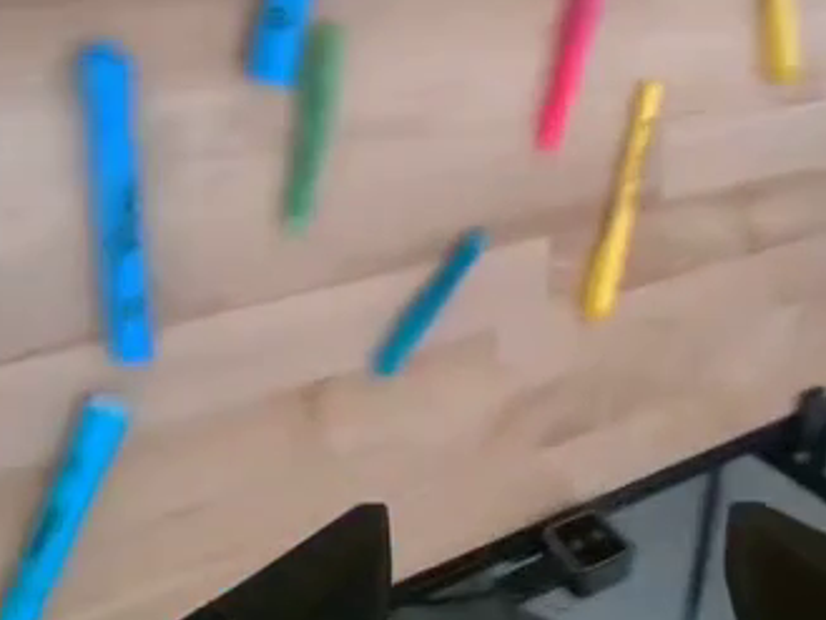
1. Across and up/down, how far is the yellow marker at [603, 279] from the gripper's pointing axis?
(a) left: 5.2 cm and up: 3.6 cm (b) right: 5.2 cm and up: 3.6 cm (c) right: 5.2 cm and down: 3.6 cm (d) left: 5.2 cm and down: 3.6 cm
c
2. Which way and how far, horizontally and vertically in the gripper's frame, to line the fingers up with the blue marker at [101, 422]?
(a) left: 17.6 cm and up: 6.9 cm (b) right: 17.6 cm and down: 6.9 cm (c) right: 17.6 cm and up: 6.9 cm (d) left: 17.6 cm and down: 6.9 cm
d
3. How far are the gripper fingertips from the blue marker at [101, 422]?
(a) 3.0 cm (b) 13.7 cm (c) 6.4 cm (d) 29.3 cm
d
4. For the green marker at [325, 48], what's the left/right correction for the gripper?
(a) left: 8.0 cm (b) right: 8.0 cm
a
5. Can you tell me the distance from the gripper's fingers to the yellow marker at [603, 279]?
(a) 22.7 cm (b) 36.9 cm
b
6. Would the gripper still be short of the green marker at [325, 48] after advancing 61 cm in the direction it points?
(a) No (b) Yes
a
